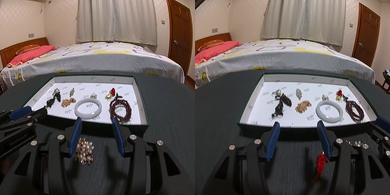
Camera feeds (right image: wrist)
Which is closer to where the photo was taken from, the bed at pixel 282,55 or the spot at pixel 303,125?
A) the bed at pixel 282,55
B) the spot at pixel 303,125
B) the spot at pixel 303,125
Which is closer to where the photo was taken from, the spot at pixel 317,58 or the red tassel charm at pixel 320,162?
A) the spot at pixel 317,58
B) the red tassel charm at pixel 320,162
B) the red tassel charm at pixel 320,162
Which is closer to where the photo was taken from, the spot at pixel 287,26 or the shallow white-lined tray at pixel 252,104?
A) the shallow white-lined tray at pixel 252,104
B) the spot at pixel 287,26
A) the shallow white-lined tray at pixel 252,104
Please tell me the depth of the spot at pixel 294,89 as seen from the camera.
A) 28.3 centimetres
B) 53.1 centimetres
A) 28.3 centimetres
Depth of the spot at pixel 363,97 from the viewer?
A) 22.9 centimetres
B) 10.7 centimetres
A) 22.9 centimetres
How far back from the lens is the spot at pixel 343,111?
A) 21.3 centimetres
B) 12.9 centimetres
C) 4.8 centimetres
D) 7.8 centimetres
A) 21.3 centimetres
